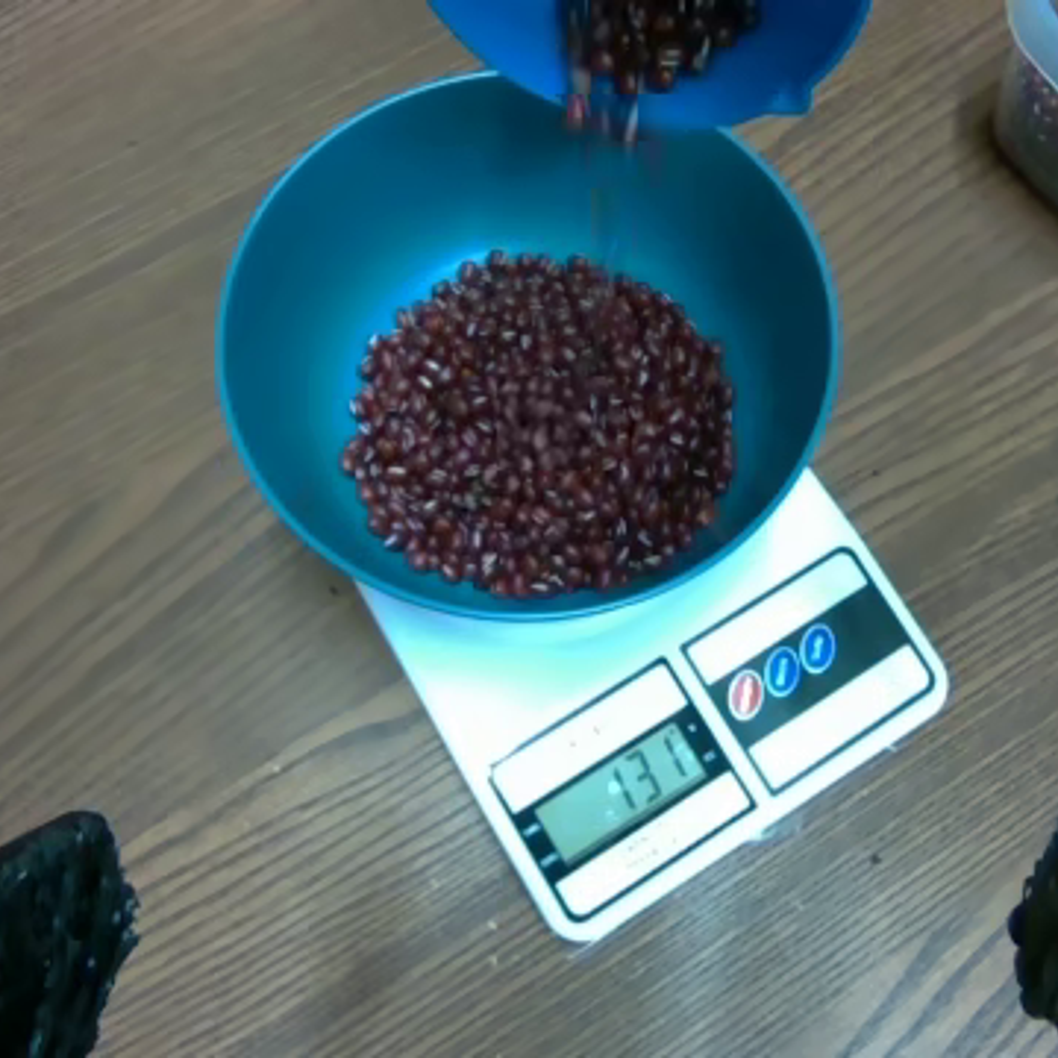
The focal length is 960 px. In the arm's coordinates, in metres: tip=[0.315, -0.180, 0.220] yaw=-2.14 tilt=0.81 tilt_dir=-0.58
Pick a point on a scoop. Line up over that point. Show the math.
Scoop: at (650, 45)
Where the gripper would land: (581, 878)
Offset right in the image ≈ 0.012 m
Offset up in the image ≈ 0.170 m
Image right, in the arm's axes = (cos(yaw), sin(yaw)) = (cos(-2.14), sin(-2.14)) = (-0.539, -0.842)
Image up, in the arm's axes = (-sin(yaw), cos(yaw)) = (0.842, -0.539)
Move = offset right × image right + offset up × image up = 0.012 × (-0.539, -0.842) + 0.170 × (0.842, -0.539) = (0.137, -0.102) m
New position = tip + move = (0.315, -0.180) + (0.137, -0.102) = (0.452, -0.282) m
Distance to move = √(0.137² + (-0.102)²) = 0.171 m
Already lined up (within 0.02 m)? 0.171 ≥ 0.02, so no
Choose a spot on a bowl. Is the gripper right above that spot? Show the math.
Bowl: at (312, 295)
Where the gripper would land: (581, 878)
Offset right in the image ≈ -0.086 m
Offset up in the image ≈ 0.169 m
Image right, in the arm's axes = (cos(yaw), sin(yaw)) = (cos(-2.14), sin(-2.14)) = (-0.539, -0.842)
Image up, in the arm's axes = (-sin(yaw), cos(yaw)) = (0.842, -0.539)
Move = offset right × image right + offset up × image up = -0.086 × (-0.539, -0.842) + 0.169 × (0.842, -0.539) = (0.189, -0.019) m
New position = tip + move = (0.315, -0.180) + (0.189, -0.019) = (0.504, -0.199) m
Distance to move = √(0.189² + (-0.019)²) = 0.190 m
Lined up (within 0.02 m)? 0.190 ≥ 0.02, so no
